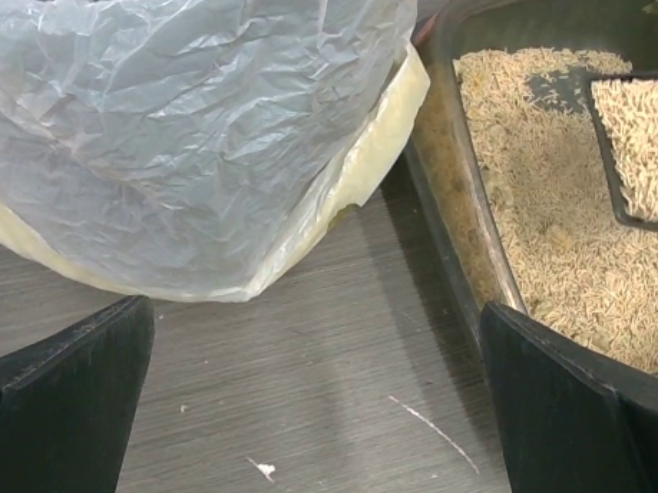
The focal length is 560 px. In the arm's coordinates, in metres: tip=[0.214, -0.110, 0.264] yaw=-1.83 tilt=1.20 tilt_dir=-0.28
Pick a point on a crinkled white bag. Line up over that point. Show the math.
Crinkled white bag: pixel (161, 142)
Going straight down, the gripper lands at: (294, 385)
Gap right in the image ≈ -0.048 m
Gap up in the image ≈ 0.055 m
Image right, in the arm's axes = (cos(yaw), sin(yaw)) = (cos(-1.83), sin(-1.83)) = (-0.256, -0.967)
Image up, in the arm's axes = (-sin(yaw), cos(yaw)) = (0.967, -0.256)
Move = gap right × image right + gap up × image up = -0.048 × (-0.256, -0.967) + 0.055 × (0.967, -0.256) = (0.065, 0.032) m
Target = tip + move = (0.214, -0.110) + (0.065, 0.032) = (0.279, -0.078) m
Length of the move = √(0.065² + 0.032²) = 0.072 m
Lined up to begin with (within 0.02 m)? 0.072 ≥ 0.02, so no
